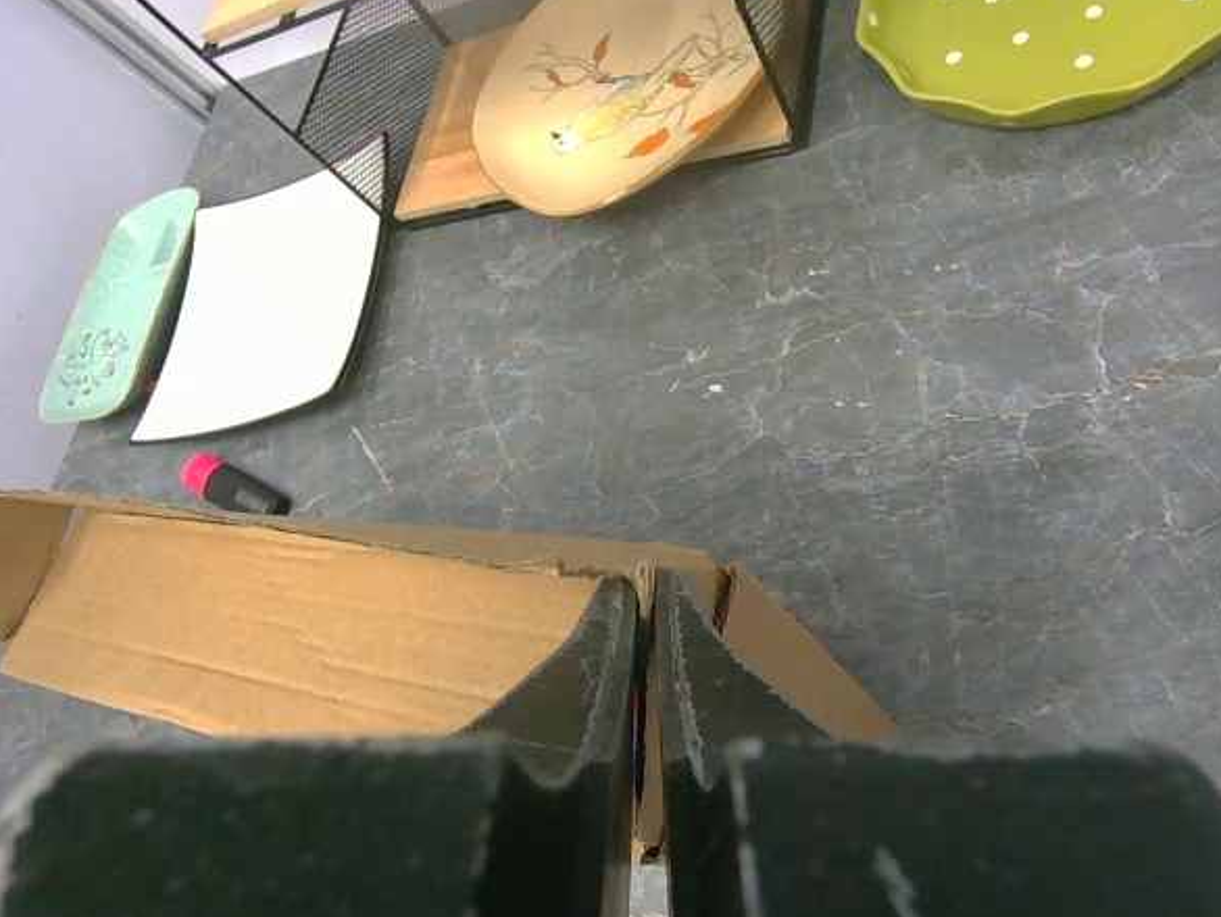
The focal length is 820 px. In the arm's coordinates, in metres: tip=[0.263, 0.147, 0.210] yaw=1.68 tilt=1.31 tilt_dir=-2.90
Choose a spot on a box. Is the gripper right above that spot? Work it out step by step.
Box: at (207, 622)
Going straight down, the gripper lands at: (890, 719)
Offset right in the picture ≈ -0.162 m
Offset up in the picture ≈ 0.018 m
Picture right, in the arm's axes = (cos(yaw), sin(yaw)) = (cos(1.68), sin(1.68)) = (-0.109, 0.994)
Picture up, in the arm's axes = (-sin(yaw), cos(yaw)) = (-0.994, -0.109)
Move = offset right · picture right + offset up · picture up = -0.162 · (-0.109, 0.994) + 0.018 · (-0.994, -0.109) = (0.000, -0.163) m
Goal = tip + move = (0.263, 0.147) + (0.000, -0.163) = (0.263, -0.016) m
Length of the move = √(0.000² + (-0.163)²) = 0.163 m
Lined up (within 0.02 m)? 0.163 ≥ 0.02, so no
